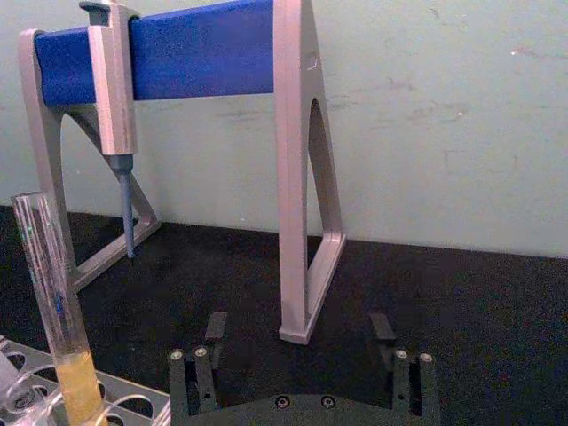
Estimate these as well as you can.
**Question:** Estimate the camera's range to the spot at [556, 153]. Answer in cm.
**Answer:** 32.8

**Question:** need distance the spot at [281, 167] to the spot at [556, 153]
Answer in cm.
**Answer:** 26.8

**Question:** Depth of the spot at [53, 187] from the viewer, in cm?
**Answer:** 36.7

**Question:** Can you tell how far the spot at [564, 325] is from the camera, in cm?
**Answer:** 28.7

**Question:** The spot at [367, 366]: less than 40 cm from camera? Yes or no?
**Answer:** yes

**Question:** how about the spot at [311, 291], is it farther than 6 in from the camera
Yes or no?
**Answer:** yes

